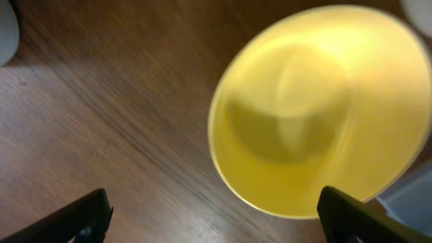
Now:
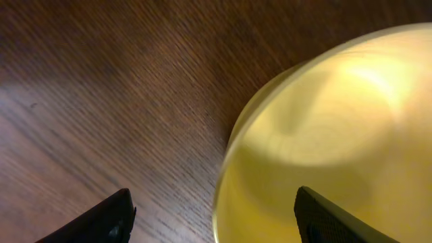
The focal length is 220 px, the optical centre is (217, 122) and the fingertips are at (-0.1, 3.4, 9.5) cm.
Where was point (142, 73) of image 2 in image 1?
[160, 50]
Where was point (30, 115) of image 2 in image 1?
[84, 84]
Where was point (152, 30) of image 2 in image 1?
[167, 19]
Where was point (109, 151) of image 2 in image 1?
[138, 109]
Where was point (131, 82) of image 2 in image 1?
[153, 57]
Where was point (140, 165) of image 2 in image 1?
[159, 119]
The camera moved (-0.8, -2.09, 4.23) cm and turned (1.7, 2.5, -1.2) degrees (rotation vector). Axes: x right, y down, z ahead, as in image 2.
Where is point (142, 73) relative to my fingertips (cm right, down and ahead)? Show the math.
Same point in image 1: (160, 50)
Lens distortion: small
Without the rotation = (160, 50) rotated by (-1.7, -2.5, 1.2) degrees = (152, 55)
Disparity in y = 55 - 73 = -18 px
Pixels from centre = 55 - 122 = -67 px
Depth = (focal length · move down - pixels from centre · move ahead) / disparity = (220 · (-2.09) - (-67) · 4.23) / (-18) = (-459.8 - (-283.41)) / (-18) = -176.39 / (-18) = 9.8 cm
Right of the camera = (x - centre x) · depth / focal length = (142 - 217) · 9.8 / 220 = -3.3 cm
Down from the camera = (y - centre y) · depth / focal length = (73 - 122) · 9.8 / 220 = -2.2 cm
Offset = (right, down, depth) - fingertips = (-3.3, -2.2, 9.8) - (-0.1, 3.4, 9.5) = (-3.2, -5.6, 0.3) cm
Would closing now pinch that exact spot? no
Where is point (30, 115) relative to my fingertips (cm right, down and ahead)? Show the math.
Same point in image 1: (84, 84)
Lens distortion: small
Without the rotation = (84, 84) rotated by (-1.7, -2.5, 1.2) degrees = (72, 87)
Disparity in x = 72 - 30 = 42 px
Pixels from centre = 72 - 217 = -145 px
Depth = (focal length · move right - pixels from centre · move ahead) / disparity = (220 · (-0.8) - (-145) · 4.23) / 42 = (-176 - (-613.35)) / 42 = 437.35 / 42 = 10.4 cm
Right of the camera ≈ -9.0 cm
Down from the camera ≈ -0.3 cm
Offset = (right, down, depth) - fingertips = (-9.0, -0.3, 10.4) - (-0.1, 3.4, 9.5) = (-8.9, -3.7, 0.9) cm
Would closing now pinch that exact spot? no
